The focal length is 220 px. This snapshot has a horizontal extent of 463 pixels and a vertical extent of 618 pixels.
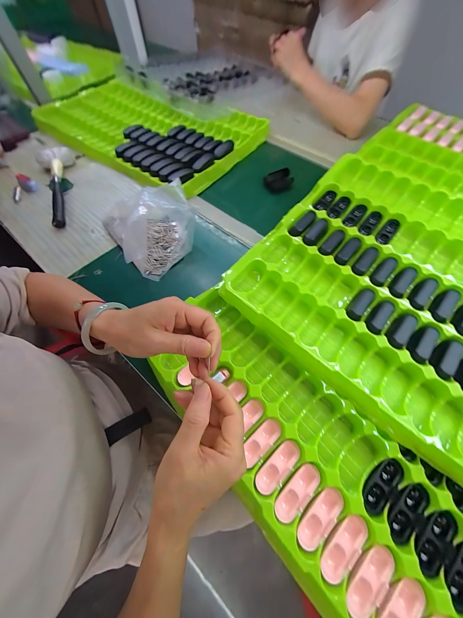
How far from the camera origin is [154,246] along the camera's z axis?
1.384ft

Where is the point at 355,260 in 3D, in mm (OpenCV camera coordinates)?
(209, -82, 367)

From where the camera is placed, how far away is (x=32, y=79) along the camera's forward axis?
1.950 ft

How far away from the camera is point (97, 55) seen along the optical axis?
2.693 ft

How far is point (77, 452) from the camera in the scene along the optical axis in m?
0.226

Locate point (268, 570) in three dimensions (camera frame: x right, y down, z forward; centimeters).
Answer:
(13.9, 99.5, 82.7)

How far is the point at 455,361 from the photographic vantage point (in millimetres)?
278

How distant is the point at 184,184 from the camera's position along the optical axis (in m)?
0.480

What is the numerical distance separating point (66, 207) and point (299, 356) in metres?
0.569

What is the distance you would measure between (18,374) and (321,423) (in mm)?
345

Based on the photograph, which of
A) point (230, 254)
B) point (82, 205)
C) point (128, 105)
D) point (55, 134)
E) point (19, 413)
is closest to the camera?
point (19, 413)

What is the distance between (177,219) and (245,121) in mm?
423

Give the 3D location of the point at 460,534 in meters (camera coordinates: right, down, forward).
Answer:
(0.241, 0.237, 0.228)

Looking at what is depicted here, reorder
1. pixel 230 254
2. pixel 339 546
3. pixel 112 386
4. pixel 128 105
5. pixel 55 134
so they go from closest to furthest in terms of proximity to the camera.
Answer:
pixel 339 546 < pixel 112 386 < pixel 230 254 < pixel 55 134 < pixel 128 105

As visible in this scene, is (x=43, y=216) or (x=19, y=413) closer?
(x=19, y=413)

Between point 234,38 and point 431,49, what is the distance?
0.787 meters

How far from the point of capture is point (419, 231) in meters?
0.364

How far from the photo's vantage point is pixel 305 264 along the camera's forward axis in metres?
0.365

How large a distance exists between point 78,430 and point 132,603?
0.149 m

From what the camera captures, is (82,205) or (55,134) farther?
(55,134)

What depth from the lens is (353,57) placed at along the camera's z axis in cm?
63.1

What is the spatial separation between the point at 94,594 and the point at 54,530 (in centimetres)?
33.0

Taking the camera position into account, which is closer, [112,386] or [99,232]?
[112,386]
